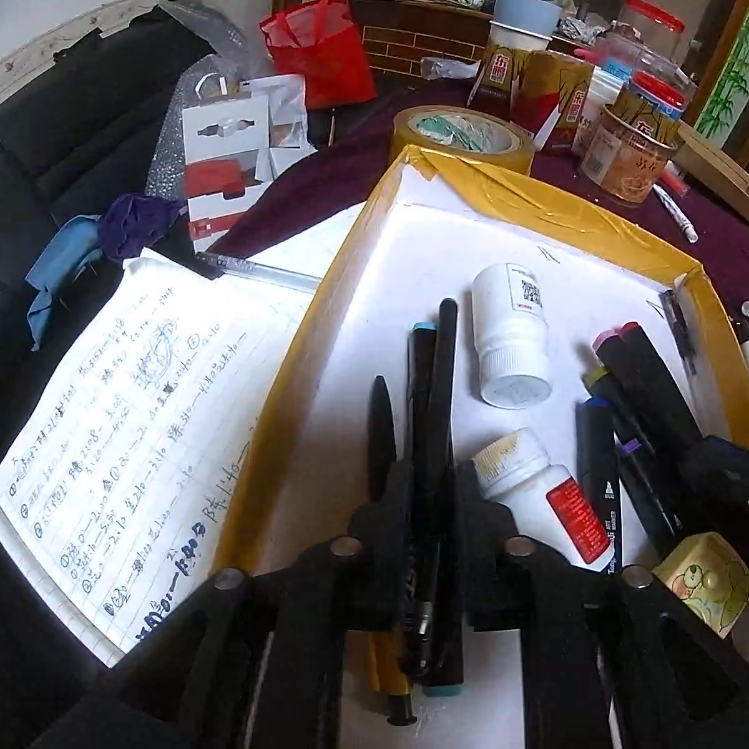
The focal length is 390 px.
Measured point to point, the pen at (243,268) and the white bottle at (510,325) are 14 centimeters apart.
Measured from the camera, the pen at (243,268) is 18 centimeters away.
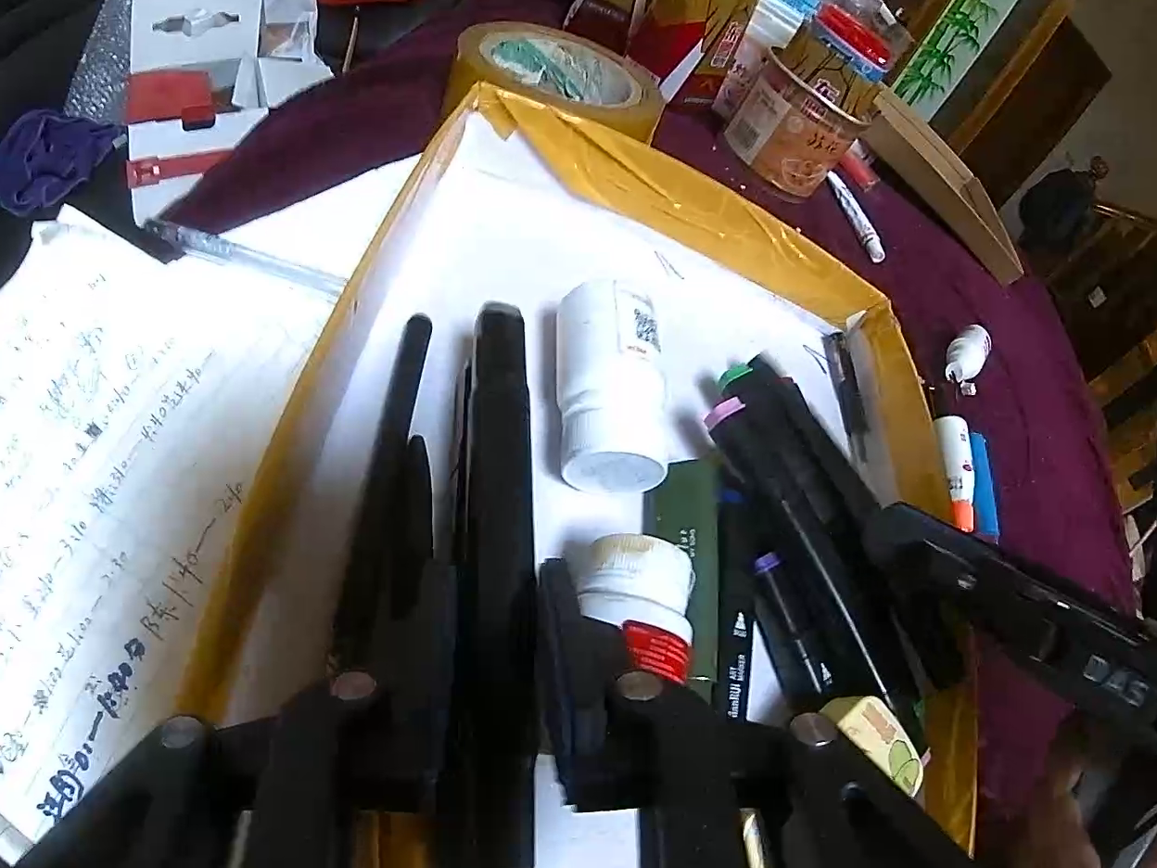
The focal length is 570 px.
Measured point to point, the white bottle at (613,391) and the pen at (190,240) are 15 centimeters apart.
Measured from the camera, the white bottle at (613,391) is 15 centimeters away.
